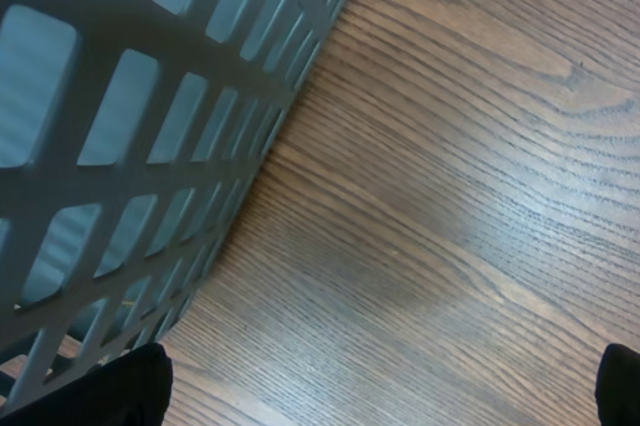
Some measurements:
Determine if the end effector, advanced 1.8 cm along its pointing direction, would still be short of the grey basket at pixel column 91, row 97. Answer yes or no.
No
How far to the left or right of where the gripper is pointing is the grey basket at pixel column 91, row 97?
Left by 5.4 cm
